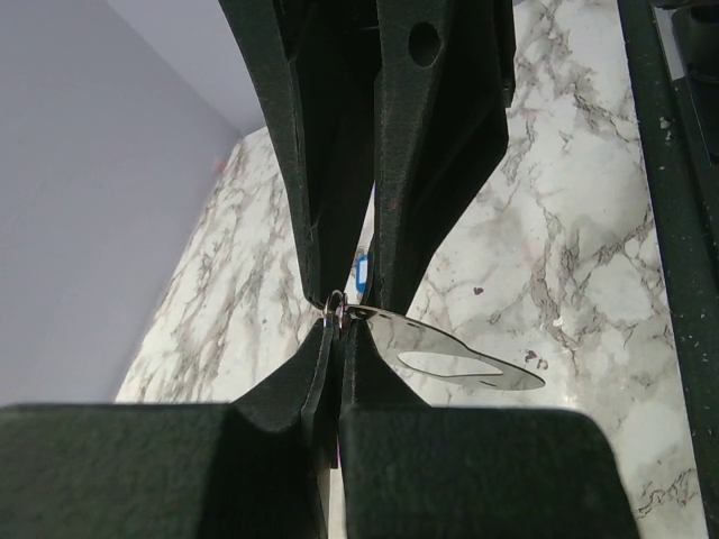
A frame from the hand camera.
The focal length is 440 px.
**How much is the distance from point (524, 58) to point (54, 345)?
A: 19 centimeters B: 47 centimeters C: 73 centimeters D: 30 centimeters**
C

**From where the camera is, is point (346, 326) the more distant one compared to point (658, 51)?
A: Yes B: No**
B

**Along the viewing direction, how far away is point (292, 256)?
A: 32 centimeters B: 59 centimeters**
B

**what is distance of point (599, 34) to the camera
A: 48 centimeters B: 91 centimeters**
A

